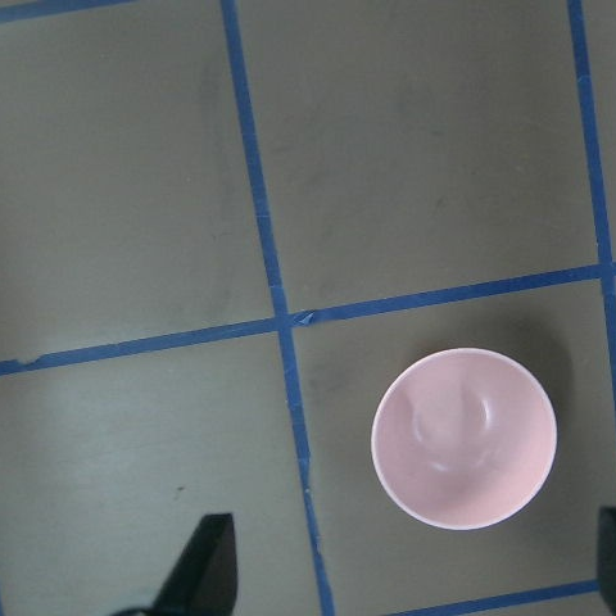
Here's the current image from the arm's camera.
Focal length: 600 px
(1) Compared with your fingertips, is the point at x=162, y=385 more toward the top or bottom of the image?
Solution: top
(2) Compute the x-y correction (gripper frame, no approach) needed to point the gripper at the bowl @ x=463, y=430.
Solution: right by 0.05 m, down by 0.06 m
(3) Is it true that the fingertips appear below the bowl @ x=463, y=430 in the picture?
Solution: yes
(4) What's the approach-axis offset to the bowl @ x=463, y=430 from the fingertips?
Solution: ~0.27 m
